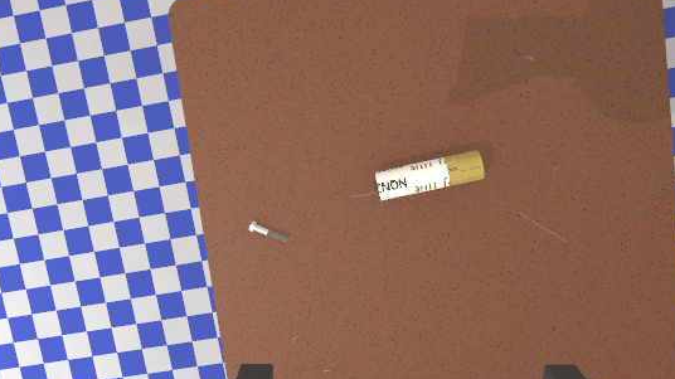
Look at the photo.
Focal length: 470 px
How far apart are the jaw tips and the battery, in cm? Answer in JSON. Answer: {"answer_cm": 15.4}
How far apart are the jaw tips and the bolt, in cm? Answer in JSON. Answer: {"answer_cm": 17.8}
How far apart are the jaw tips and the surface at (237, 340), in cm? Answer in JSON. Answer: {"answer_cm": 20.6}
How far apart are the jaw tips and the surface at (583, 301), in cm? Answer in JSON. Answer: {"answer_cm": 20.9}
How far apart are the jaw tips and the surface at (431, 234), in cm? Answer in JSON. Answer: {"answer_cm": 16.6}
